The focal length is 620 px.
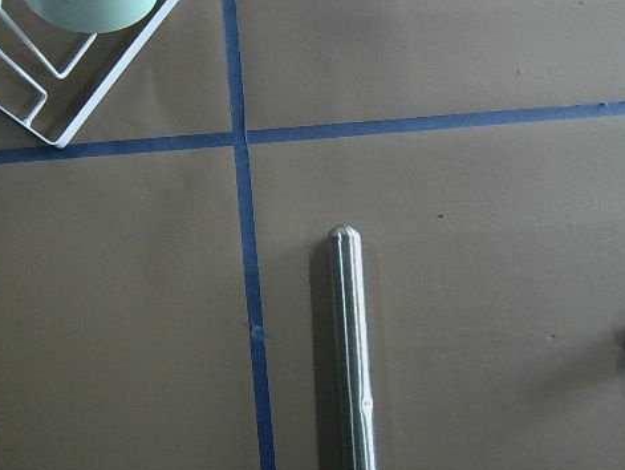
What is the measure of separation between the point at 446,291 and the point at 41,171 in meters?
0.288

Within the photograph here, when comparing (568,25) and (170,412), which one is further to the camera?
(568,25)

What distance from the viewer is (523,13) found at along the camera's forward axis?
446 millimetres

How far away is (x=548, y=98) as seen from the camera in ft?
1.458

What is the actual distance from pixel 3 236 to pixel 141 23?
0.173 meters

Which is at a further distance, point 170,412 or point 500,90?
point 500,90

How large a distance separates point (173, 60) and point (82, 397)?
236 millimetres

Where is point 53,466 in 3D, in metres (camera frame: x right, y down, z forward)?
(-0.169, 0.151, 0.404)

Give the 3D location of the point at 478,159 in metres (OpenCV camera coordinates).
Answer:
(0.117, -0.053, 0.438)

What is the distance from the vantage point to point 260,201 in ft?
1.391

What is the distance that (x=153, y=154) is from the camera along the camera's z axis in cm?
42.0

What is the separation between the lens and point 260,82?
0.428 metres

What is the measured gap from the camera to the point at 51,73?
1.361ft

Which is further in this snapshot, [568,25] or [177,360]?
[568,25]

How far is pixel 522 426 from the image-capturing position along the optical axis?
0.430 m

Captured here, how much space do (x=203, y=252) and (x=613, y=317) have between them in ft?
0.950

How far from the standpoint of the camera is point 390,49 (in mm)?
437

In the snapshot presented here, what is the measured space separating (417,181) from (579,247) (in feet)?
0.407

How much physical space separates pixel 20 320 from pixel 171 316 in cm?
9.9

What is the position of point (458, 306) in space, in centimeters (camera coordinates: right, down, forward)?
(10.1, 4.9, 43.1)

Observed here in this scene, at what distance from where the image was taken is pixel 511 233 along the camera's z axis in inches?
17.20
